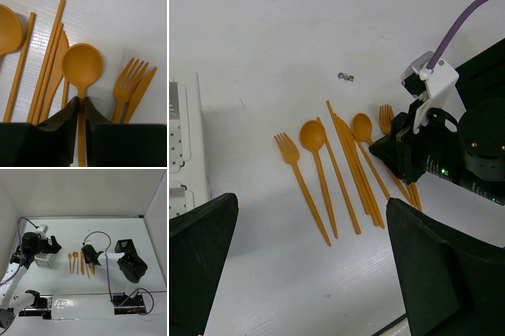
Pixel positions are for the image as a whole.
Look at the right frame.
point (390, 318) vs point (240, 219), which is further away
point (390, 318)

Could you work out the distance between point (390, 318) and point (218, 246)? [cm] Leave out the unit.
37.9

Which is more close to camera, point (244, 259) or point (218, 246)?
point (218, 246)

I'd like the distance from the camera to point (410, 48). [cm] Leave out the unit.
51.9

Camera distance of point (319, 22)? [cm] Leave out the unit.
45.1

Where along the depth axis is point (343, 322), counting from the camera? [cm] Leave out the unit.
38.9

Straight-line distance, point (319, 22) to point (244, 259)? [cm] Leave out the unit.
38.4

